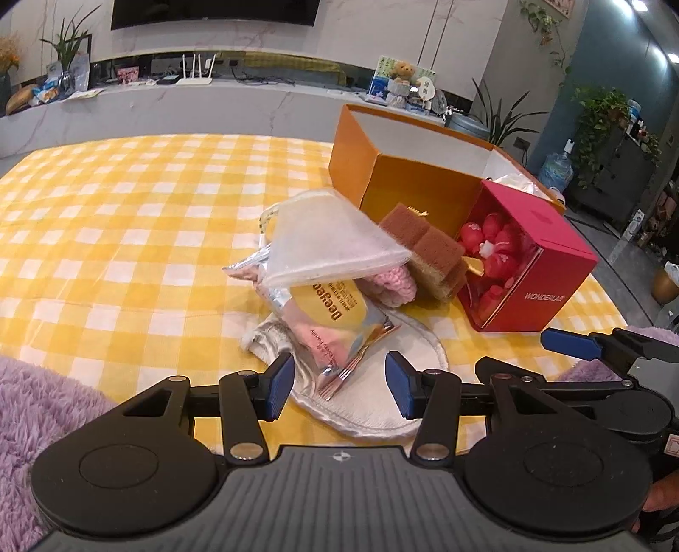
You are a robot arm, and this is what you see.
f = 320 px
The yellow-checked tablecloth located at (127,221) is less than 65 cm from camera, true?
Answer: Yes.
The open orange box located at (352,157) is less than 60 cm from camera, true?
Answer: Yes.
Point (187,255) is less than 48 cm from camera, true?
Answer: Yes.
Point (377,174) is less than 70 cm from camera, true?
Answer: Yes.
